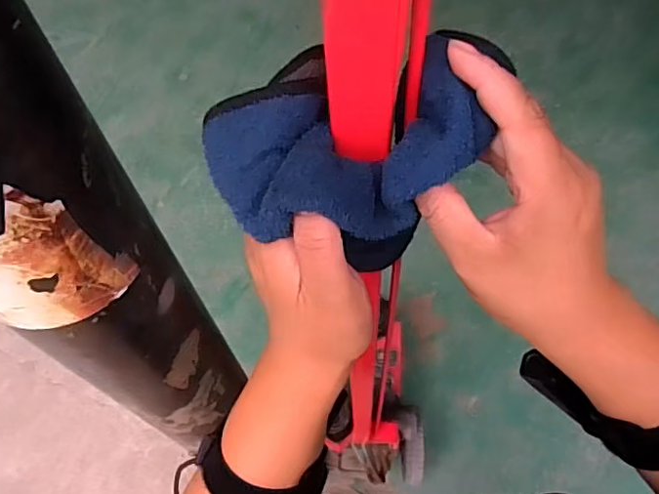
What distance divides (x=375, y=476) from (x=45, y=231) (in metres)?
1.038

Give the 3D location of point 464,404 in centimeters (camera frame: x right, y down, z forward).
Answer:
(33.7, 39.4, 134.5)

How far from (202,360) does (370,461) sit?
2.526 feet

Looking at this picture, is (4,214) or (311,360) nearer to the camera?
(4,214)

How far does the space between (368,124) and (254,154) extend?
0.058m

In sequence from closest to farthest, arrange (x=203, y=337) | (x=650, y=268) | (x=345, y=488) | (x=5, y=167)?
(x=5, y=167)
(x=203, y=337)
(x=345, y=488)
(x=650, y=268)

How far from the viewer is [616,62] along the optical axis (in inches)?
72.45

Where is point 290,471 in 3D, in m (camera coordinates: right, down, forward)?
(-0.022, 0.126, 0.306)

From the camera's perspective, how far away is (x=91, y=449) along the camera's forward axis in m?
1.352

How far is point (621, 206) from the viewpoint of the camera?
1.693m

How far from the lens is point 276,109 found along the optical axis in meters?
0.254

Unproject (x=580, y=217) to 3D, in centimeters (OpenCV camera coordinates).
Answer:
(10.8, -1.3, 23.0)

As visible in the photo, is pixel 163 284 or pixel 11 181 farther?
pixel 163 284

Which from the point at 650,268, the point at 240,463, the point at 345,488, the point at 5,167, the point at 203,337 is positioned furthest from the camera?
the point at 650,268

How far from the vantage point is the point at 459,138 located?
233 mm

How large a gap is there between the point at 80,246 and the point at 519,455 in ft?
4.138

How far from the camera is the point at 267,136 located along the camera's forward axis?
25.0 centimetres

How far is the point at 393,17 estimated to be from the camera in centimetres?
21.3

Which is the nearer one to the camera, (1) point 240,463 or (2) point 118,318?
(1) point 240,463

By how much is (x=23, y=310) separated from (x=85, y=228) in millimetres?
62

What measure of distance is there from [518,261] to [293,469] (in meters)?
0.171

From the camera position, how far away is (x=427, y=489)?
132.7 cm

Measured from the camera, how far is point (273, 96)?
255mm
